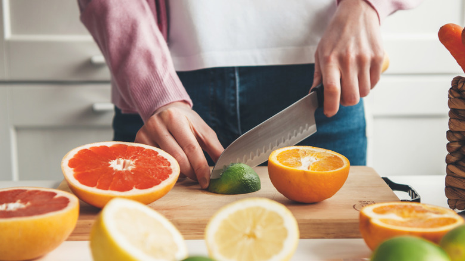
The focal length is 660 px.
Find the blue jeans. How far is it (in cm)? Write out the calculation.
Pixel: (260, 103)
Edges: (117, 109), (363, 120)
Apparent size = √((363 − 117)² + (120 − 109)²) = 246 px
Real size ≈ 32.6 cm
Distance from the camera = focal length × real size ÷ apparent size = 660 × 32.6 ÷ 246 = 87.5 cm
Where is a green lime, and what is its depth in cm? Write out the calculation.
Pixel: (236, 180)
Edges: (208, 186), (259, 177)
Apparent size = √((259 − 208)² + (186 − 177)²) = 52 px
Real size ≈ 5.6 cm
Distance from the camera = focal length × real size ÷ apparent size = 660 × 5.6 ÷ 52 = 71.1 cm
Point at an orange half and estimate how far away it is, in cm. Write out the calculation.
Pixel: (406, 221)
Edges: (359, 223), (463, 220)
Apparent size = √((463 − 359)² + (223 − 220)²) = 104 px
Real size ≈ 8.8 cm
Distance from the camera = focal length × real size ÷ apparent size = 660 × 8.8 ÷ 104 = 55.8 cm
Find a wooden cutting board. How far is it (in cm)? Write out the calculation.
Pixel: (309, 216)
Edges: (80, 214), (397, 199)
Apparent size = √((397 − 80)² + (214 − 199)²) = 317 px
Real size ≈ 32.5 cm
Distance from the camera = focal length × real size ÷ apparent size = 660 × 32.5 ÷ 317 = 67.7 cm
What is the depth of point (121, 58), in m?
0.82
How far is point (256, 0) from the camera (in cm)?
85.7
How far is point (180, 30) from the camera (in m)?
0.87
